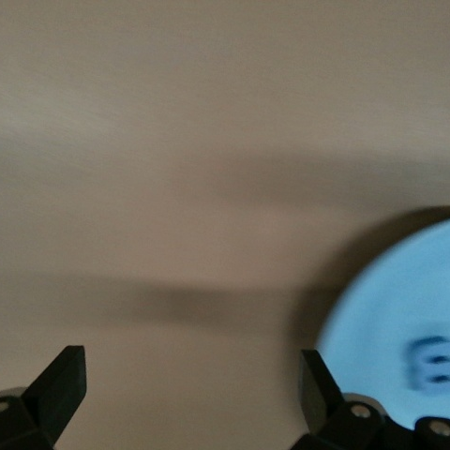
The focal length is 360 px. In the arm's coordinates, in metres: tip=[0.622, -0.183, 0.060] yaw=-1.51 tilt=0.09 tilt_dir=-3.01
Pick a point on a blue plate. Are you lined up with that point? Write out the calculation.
Blue plate: pixel (417, 335)
Going straight down, the gripper lands at: (198, 308)
Gap right in the picture ~ 0.137 m
Gap up in the picture ~ -0.017 m
Picture right, in the arm's axes = (cos(yaw), sin(yaw)) = (cos(-1.51), sin(-1.51)) = (0.061, -0.998)
Picture up, in the arm's axes = (-sin(yaw), cos(yaw)) = (0.998, 0.061)
Move = gap right * picture right + gap up * picture up = 0.137 * (0.061, -0.998) + (-0.017) * (0.998, 0.061) = (-0.009, -0.138) m
New position = tip + move = (0.622, -0.183) + (-0.009, -0.138) = (0.613, -0.321) m
Distance to move = sqrt((-0.009)**2 + (-0.138)**2) = 0.138 m
Lined up (within 0.02 m)? 0.138 >= 0.02, so no
